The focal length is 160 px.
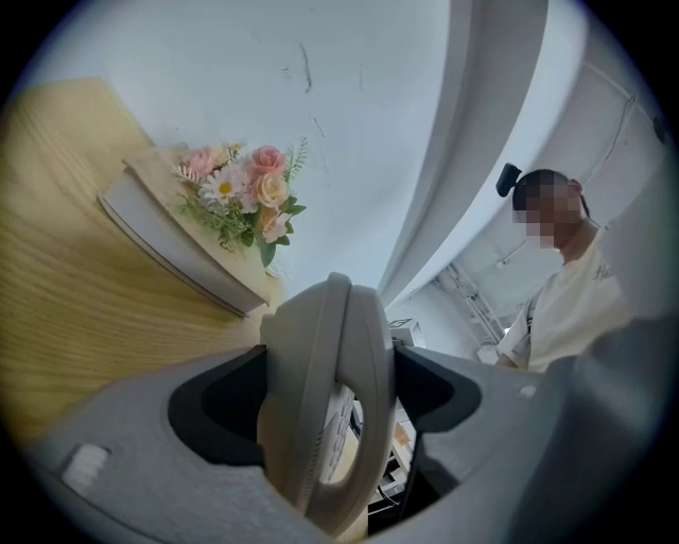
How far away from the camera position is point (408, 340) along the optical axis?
0.777 ft

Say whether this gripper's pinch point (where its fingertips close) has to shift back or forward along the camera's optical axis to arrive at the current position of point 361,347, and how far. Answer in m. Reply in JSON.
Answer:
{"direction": "back", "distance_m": 0.040}

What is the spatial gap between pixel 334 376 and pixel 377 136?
44.4cm

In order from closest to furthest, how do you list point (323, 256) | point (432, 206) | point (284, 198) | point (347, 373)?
point (347, 373)
point (284, 198)
point (323, 256)
point (432, 206)

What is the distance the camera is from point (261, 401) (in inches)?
2.74

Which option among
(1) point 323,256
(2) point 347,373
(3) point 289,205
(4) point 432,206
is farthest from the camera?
(4) point 432,206

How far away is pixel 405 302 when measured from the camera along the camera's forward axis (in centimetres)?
318.4

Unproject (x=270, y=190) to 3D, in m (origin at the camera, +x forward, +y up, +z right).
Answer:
(0.155, 0.086, -0.073)

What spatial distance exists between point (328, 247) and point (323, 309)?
49.6 centimetres

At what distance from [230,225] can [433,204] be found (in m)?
0.83

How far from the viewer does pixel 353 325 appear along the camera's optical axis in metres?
0.08

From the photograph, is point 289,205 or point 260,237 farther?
point 289,205

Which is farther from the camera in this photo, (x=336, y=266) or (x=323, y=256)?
(x=336, y=266)

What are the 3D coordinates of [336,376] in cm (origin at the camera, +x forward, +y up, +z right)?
(6.7, -5.0, -0.1)

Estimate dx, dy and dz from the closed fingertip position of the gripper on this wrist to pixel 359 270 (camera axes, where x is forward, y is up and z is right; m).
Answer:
(0.801, 0.051, 0.113)

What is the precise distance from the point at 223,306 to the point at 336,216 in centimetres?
38.1

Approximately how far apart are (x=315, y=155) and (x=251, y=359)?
352mm

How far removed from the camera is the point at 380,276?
1.28 meters

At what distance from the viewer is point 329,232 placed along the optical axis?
504 millimetres

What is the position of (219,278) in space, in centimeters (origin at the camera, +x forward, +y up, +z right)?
(14.9, -1.0, -12.7)

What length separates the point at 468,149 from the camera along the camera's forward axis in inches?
15.22

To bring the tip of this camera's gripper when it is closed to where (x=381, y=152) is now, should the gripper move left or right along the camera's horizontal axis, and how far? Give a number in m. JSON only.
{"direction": "right", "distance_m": 0.102}

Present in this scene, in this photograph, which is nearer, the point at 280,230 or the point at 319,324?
the point at 319,324

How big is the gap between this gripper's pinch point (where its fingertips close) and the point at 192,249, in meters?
0.16

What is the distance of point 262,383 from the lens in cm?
7.3

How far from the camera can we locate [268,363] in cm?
8.2

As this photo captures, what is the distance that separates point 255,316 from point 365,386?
0.24 metres
